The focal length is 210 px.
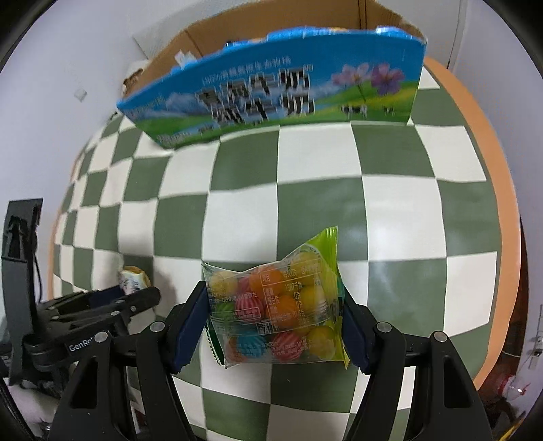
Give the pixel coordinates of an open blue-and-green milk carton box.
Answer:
[272, 92]

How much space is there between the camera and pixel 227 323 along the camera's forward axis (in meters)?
0.113

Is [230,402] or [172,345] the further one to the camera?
[230,402]

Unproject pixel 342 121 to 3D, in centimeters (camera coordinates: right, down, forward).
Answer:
(7.8, -12.8, 21.2)

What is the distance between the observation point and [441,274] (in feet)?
0.478

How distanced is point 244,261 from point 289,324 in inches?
3.86

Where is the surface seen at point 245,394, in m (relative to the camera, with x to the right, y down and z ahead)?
(-0.031, 0.167, 0.165)

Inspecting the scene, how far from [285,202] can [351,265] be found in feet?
0.280

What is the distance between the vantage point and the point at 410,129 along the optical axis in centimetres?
18.5

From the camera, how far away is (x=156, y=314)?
201 mm

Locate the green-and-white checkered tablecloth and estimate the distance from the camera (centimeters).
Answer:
[305, 204], 19.4 centimeters

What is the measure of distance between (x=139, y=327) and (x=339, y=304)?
0.245m

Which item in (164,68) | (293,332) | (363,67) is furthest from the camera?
(164,68)

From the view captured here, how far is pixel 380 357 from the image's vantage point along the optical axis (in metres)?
0.060

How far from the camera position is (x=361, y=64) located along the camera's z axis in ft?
0.460

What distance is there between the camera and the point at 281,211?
198 millimetres

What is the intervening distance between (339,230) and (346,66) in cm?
16.1

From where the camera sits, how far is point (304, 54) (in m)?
0.139

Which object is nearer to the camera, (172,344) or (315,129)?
(172,344)
